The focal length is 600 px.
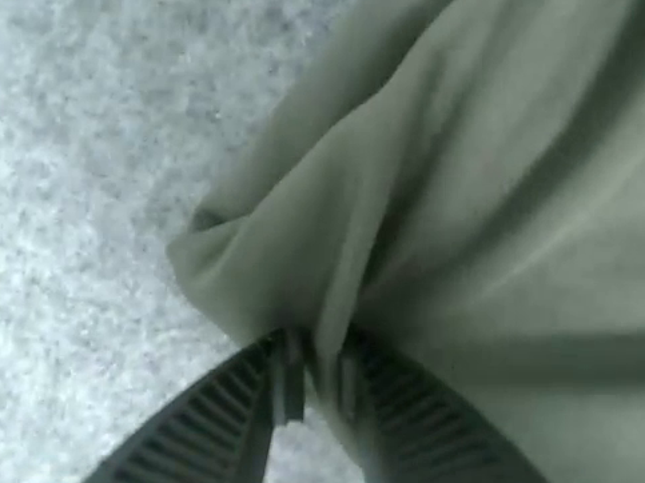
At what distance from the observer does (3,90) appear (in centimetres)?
12.7

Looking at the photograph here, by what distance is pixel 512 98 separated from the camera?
111mm

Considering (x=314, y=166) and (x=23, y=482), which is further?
(x=23, y=482)

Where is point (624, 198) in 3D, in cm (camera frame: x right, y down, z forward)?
(5.7, -0.8, 11.3)

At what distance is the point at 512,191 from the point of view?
4.52 inches

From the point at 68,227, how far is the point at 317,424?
0.231 ft

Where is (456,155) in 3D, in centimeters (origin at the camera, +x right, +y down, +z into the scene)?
(2.5, -1.6, 11.4)

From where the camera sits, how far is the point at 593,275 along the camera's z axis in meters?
0.117

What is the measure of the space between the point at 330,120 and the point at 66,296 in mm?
72

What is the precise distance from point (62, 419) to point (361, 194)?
9.1cm

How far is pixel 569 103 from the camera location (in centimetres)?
11.1

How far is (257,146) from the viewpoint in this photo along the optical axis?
0.124m

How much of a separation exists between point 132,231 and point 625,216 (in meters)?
0.100

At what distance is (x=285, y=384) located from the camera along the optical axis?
118mm

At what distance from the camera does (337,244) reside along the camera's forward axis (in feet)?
0.394

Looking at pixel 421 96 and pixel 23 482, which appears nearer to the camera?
pixel 421 96

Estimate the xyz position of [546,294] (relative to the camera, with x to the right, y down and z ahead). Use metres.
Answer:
(0.045, 0.010, 0.119)

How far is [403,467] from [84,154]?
0.295ft

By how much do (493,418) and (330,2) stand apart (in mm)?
91

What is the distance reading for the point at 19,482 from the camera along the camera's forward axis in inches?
5.93
